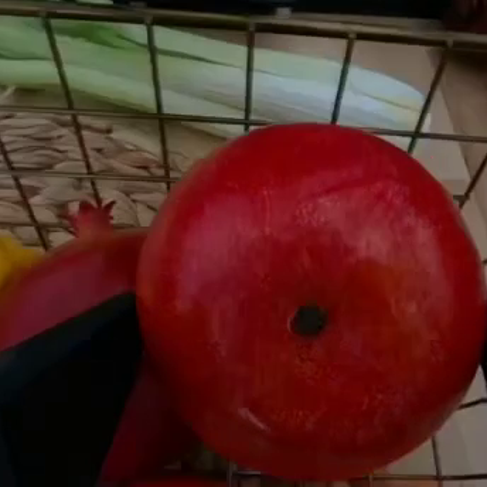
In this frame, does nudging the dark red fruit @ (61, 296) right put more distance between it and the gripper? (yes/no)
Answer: no
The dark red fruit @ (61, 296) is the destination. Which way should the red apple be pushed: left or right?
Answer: left
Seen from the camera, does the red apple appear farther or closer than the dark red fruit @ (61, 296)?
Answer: closer
